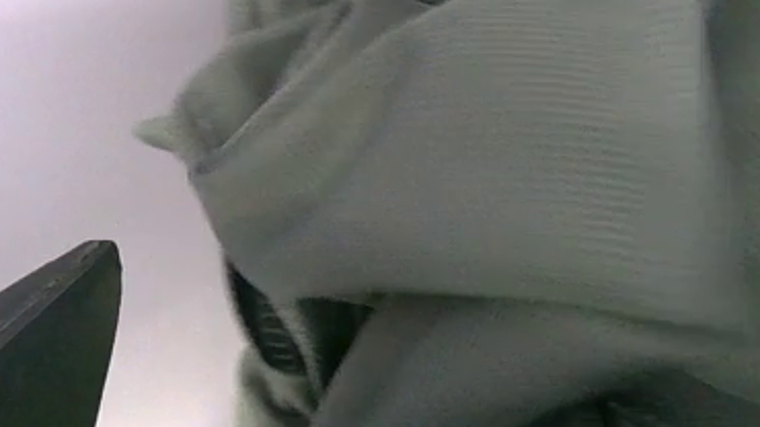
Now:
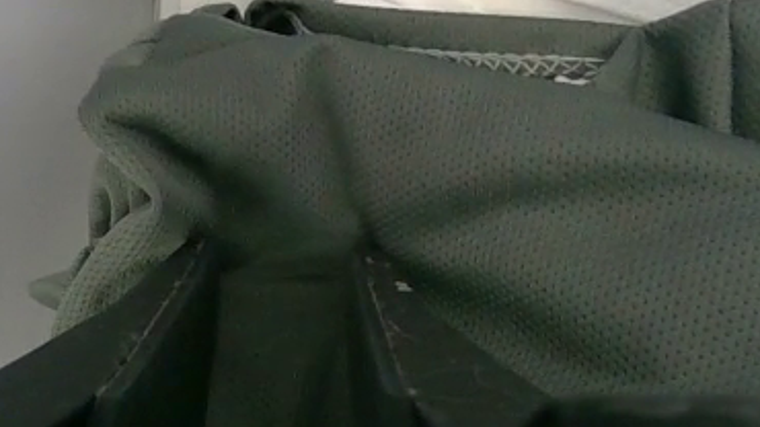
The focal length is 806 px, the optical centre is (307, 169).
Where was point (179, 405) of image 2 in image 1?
on the gripper
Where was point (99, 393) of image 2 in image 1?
on the gripper
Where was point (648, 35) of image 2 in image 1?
out of view
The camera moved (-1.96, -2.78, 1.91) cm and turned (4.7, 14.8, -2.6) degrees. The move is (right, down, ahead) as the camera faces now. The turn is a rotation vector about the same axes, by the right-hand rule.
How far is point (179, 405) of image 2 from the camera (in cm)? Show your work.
Match in image 1: it moves with the camera, so can't triangulate
Depth ≈ 11.6 cm
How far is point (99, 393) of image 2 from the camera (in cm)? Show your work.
Match in image 1: it moves with the camera, so can't triangulate
Depth ≈ 7.9 cm
